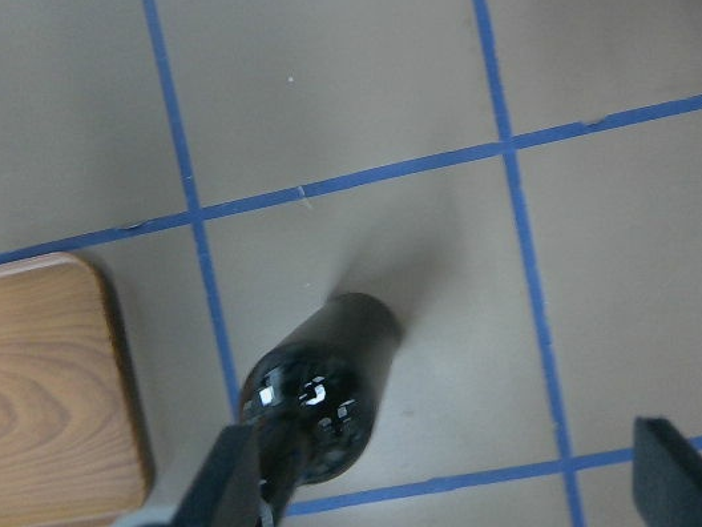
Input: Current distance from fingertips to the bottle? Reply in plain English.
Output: Around 6.0 inches to the bottle.
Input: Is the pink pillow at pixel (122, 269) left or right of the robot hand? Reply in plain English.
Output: I can't find the pink pillow in this picture.
